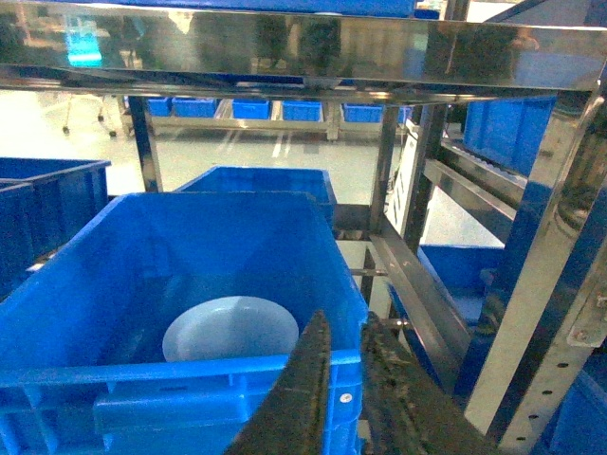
Right now, the crate at [191, 403] is 21.6 centimeters from the gripper tips.
